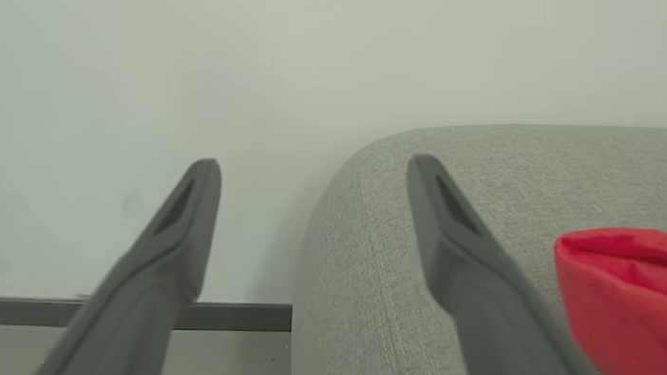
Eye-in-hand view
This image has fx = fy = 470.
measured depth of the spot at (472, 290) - 8.0 cm
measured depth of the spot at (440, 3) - 35.5 cm
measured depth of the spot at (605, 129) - 36.8 cm
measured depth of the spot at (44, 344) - 53.2 cm
